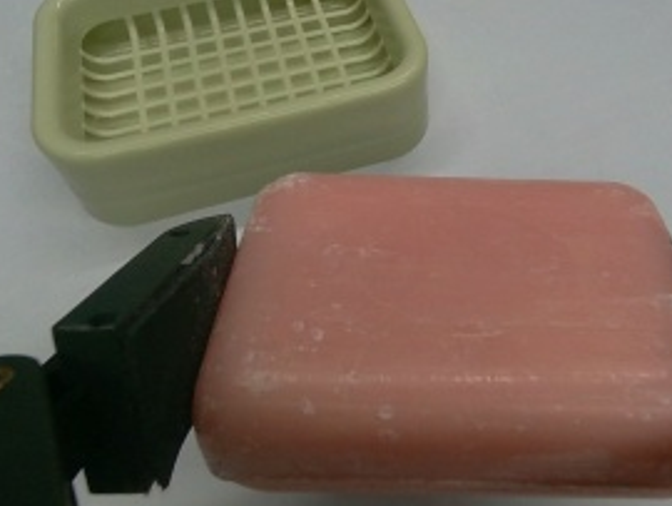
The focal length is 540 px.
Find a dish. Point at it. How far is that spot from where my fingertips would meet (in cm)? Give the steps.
Where the fingertips would meet: at (449, 245), depth ≈ 11.2 cm
Dish: at (227, 76), depth ≈ 18.7 cm
Forward = object depth − fingertip depth = 18.7 − 11.2 = 7.5 cm
Right of the fingertips ≈ -7.0 cm
Down from the fingertips ≈ -5.4 cm
Distance = √(forward² + right² + down²) = √(7.5² + (-7.0)² + (-5.4)²) = 11.6 cm
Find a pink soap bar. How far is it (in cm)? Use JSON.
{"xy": [471, 337], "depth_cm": 7.3}
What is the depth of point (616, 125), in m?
0.201
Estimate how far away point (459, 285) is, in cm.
7.9
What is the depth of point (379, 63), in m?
0.194
